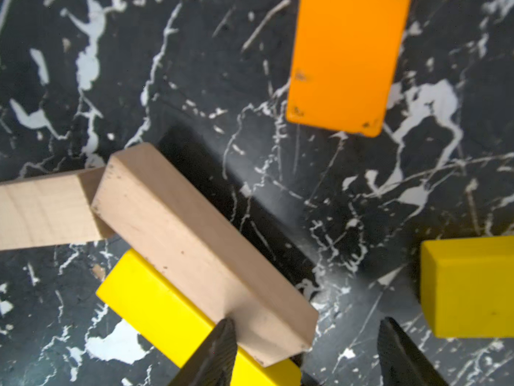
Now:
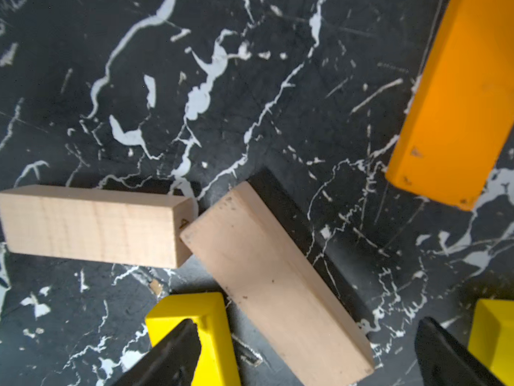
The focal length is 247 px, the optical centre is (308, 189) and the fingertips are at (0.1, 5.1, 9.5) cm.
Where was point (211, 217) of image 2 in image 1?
[105, 188]
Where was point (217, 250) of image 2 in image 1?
[125, 222]
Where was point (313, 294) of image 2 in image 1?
[223, 265]
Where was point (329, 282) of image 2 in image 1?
[258, 244]
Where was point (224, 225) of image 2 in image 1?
[119, 195]
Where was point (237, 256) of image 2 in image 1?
[143, 227]
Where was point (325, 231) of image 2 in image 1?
[245, 188]
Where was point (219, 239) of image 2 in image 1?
[122, 211]
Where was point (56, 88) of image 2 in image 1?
out of view
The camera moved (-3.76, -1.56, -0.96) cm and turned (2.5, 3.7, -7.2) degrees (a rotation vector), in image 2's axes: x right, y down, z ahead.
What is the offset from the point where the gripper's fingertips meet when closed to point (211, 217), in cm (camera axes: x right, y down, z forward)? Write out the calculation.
Match in image 1: (105, 188)
Lens distortion: small
With the camera's turn undone = (105, 188) rotated by (-2.5, -3.7, 7.2) degrees = (78, 171)
Shift in x = 78 − 211 = -133 px
Pixels from centre = 78 − 308 = -230 px
Depth = (focal length × move right − pixels from centre × move ahead) / shift = (247 × (-3.76) − (-230) × (-0.96)) / (-133) = (-928.72 − 220.8) / (-133) = -1149.52 / (-133) = 8.6 cm
Right of the camera = (x − centre x) × depth / focal length = (211 − 308) × 8.6 / 247 = -3.4 cm
Down from the camera = (y − centre y) × depth / focal length = (217 − 189) × 8.6 / 247 = 1.0 cm
From the fingertips = (right, down, depth) − fingertips = (-3.4, 1.0, 8.6) − (0.1, 5.1, 9.5) = (-3.5, -4.1, -0.9) cm
Is that point where the fingertips would close? no
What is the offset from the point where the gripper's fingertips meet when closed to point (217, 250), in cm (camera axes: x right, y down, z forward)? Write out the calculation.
Match in image 1: (125, 222)
Lens distortion: small
With the camera's turn undone = (125, 222) rotated by (-2.5, -3.7, 7.2) degrees = (94, 209)
Shift in x = 94 − 217 = -123 px
Pixels from centre = 94 − 308 = -214 px
Depth = (focal length × move right − pixels from centre × move ahead) / shift = (247 × (-3.76) − (-214) × (-0.96)) / (-123) = (-928.72 − 205.44) / (-123) = -1134.16 / (-123) = 9.2 cm
Right of the camera ≈ -3.4 cm
Down from the camera ≈ 2.1 cm
From the fingertips = (right, down, depth) − fingertips = (-3.4, 2.1, 9.2) − (0.1, 5.1, 9.5) = (-3.5, -3.0, -0.3) cm
Is that point where the fingertips would close? no
